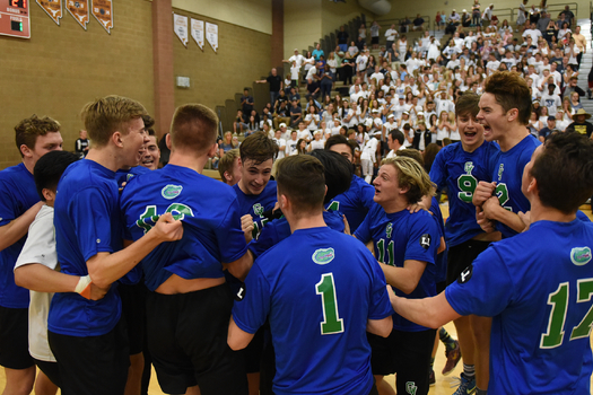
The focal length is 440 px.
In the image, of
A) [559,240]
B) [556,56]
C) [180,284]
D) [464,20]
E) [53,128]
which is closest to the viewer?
[559,240]

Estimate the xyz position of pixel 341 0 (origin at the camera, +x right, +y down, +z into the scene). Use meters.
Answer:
(2.17, -9.46, 20.65)

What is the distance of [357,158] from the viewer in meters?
12.8

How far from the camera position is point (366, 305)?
5.97 feet

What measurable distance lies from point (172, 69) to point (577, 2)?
19186mm

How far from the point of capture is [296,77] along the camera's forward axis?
19.9 meters

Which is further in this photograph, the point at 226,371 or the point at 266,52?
the point at 266,52

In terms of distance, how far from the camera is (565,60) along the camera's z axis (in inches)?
557

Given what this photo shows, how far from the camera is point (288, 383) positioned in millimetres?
1802

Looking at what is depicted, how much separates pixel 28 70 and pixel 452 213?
14.4 m

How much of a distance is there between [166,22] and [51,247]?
54.2 ft

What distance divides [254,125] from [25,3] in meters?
8.89

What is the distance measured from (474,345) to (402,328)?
1006mm

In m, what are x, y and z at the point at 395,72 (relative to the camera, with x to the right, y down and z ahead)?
(3.84, -4.82, 16.64)

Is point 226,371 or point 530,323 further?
point 226,371

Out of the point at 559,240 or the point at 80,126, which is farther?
the point at 80,126

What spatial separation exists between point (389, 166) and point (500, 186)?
783 mm

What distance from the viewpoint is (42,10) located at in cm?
1344

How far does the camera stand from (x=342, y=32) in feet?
70.6

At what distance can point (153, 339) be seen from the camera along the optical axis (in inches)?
81.8

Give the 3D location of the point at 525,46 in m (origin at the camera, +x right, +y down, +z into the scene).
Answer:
(8.06, -5.30, 15.00)

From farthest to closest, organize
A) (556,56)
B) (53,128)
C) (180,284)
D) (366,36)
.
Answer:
(366,36) → (556,56) → (53,128) → (180,284)

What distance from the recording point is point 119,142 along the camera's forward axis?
7.12 feet
